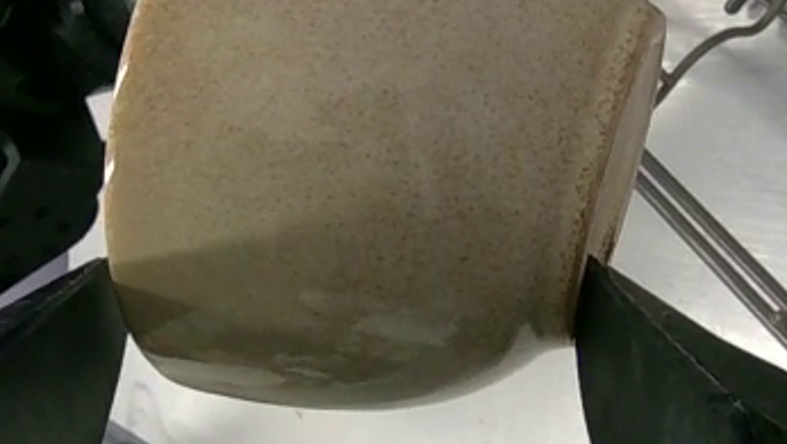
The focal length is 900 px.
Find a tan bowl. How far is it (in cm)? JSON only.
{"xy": [383, 105], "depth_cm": 12.5}
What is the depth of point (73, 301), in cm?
12.6
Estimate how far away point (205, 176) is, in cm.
12.2
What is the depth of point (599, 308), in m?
0.131
